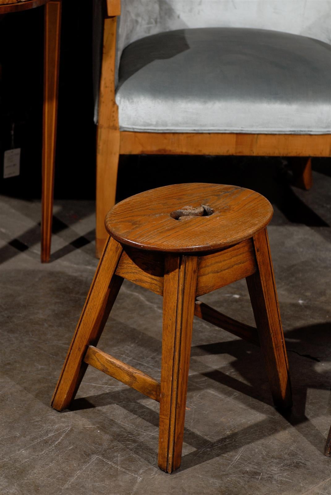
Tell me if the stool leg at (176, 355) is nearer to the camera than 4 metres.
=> yes
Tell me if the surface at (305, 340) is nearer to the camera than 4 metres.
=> yes
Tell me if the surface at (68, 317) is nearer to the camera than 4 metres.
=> yes
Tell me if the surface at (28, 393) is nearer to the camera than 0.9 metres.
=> no
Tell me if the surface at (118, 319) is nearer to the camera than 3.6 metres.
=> yes
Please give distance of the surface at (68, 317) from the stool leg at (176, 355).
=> 620 millimetres
